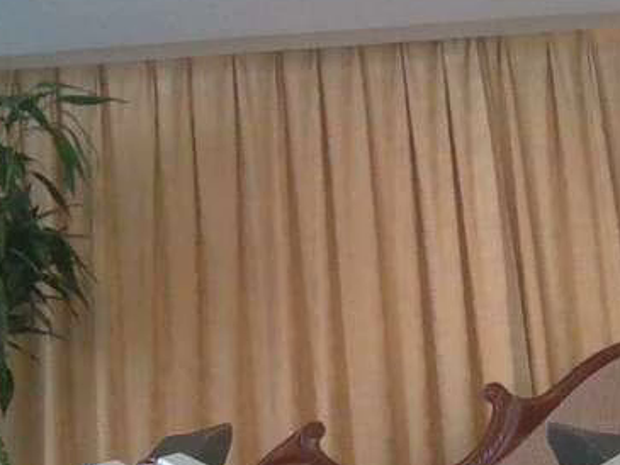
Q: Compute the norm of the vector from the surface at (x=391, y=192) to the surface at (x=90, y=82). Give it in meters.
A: Approximately 1.27 metres
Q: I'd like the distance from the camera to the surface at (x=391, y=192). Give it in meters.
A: Approximately 2.61 metres
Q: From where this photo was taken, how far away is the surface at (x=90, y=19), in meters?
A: Approximately 2.37 metres
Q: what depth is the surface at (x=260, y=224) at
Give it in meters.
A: Approximately 2.62 metres
